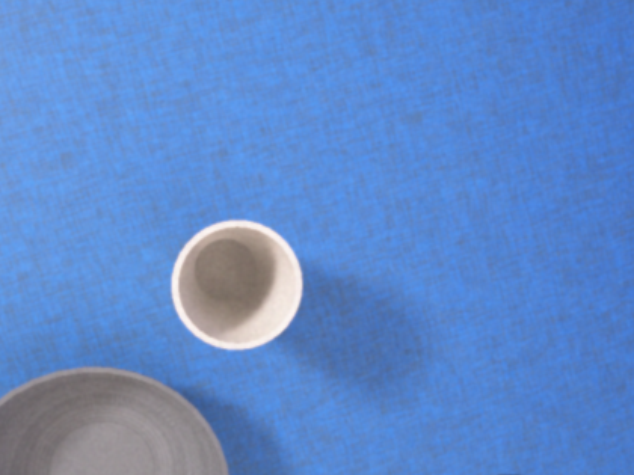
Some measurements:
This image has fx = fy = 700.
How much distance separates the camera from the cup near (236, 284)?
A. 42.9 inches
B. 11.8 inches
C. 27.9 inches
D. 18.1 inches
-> D
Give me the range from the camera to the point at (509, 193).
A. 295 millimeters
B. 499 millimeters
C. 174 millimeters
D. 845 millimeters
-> B
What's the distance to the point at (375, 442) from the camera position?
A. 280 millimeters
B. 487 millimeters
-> B
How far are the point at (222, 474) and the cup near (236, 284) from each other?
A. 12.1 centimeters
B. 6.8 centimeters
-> A
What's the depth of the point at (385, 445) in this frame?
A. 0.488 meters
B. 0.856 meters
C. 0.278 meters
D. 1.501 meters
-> A
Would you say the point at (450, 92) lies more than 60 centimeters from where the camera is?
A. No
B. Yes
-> A
